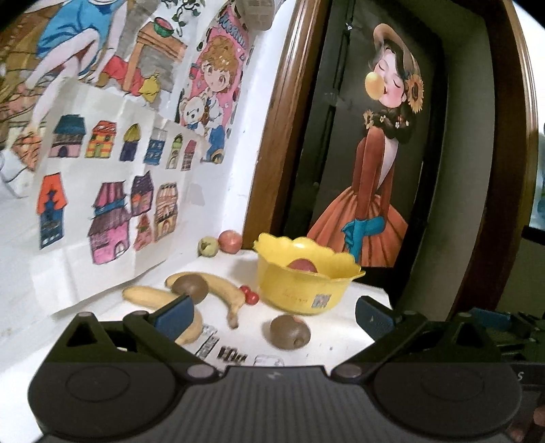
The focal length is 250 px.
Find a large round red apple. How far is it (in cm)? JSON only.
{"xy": [307, 263], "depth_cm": 52.5}
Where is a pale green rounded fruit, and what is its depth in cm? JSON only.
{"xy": [208, 246], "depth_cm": 60.9}
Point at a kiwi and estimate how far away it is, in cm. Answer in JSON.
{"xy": [290, 333], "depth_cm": 33.0}
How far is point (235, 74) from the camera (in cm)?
52.0
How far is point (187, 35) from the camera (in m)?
0.305
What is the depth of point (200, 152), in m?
0.497
